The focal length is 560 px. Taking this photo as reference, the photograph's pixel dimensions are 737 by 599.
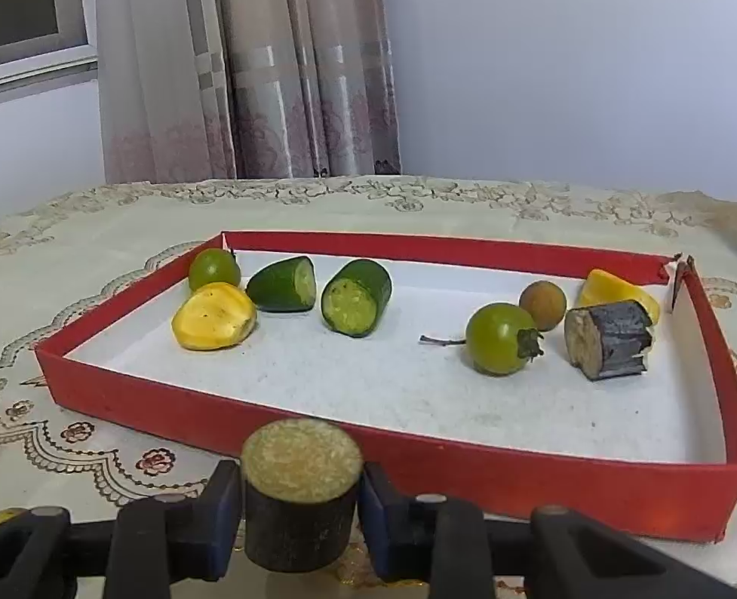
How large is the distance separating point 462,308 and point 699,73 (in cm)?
92.3

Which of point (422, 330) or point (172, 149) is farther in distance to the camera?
point (172, 149)

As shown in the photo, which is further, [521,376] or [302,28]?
[302,28]

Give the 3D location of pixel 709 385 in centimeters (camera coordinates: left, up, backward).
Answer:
(-15.2, -3.4, -21.4)

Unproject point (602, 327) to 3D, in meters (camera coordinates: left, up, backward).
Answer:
(-0.106, -0.011, -0.239)

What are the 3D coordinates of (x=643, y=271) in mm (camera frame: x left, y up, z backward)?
(-166, 18, -310)

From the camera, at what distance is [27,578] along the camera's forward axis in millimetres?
57

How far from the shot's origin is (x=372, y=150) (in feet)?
3.99

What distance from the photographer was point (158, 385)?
212mm

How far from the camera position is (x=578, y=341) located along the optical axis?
0.844 ft

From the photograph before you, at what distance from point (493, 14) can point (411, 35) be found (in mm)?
225

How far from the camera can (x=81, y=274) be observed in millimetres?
449

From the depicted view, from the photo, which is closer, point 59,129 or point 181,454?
point 181,454

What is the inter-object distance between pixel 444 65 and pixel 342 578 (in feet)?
4.12

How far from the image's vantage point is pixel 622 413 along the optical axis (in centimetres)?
23.0

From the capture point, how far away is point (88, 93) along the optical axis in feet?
3.22

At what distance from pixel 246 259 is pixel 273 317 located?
8.2 cm

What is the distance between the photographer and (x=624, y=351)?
0.778 feet

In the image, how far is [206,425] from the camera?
21.3 cm

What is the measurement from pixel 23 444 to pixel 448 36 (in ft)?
4.05

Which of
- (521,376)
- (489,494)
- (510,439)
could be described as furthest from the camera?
(521,376)

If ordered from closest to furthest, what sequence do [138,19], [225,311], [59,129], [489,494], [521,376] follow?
[489,494] < [521,376] < [225,311] < [138,19] < [59,129]

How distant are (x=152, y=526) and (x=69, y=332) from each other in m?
0.23
